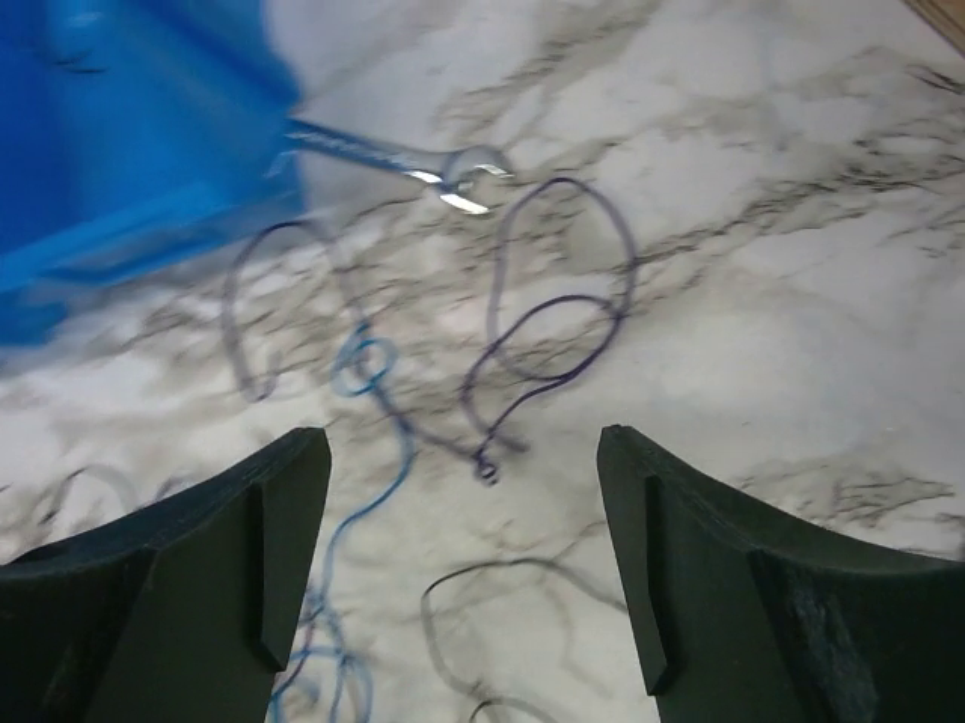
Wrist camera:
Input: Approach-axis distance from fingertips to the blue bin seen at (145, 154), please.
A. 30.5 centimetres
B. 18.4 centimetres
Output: B. 18.4 centimetres
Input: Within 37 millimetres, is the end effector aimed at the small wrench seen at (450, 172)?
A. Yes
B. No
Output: A. Yes
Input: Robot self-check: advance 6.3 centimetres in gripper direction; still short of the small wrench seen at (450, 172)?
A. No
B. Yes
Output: B. Yes
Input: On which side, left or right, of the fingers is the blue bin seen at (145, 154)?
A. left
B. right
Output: A. left
